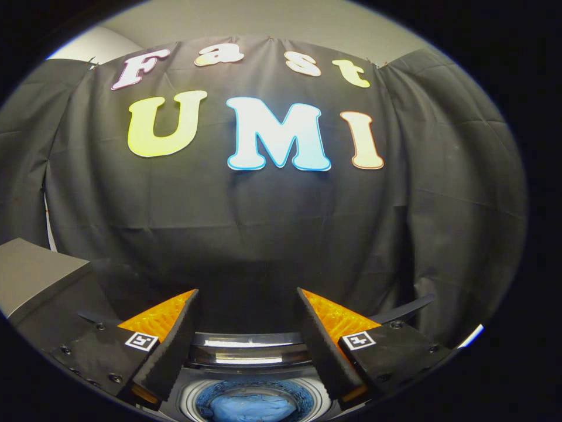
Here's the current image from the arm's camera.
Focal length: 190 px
[INFO] pixel (122,208) observed depth: 505mm
[INFO] depth at pixel (158,94): 516mm
[INFO] front-most of pixel (363,274), pixel (217,215): Pixel (217,215)
[INFO] pixel (358,260) distance to camera: 717mm
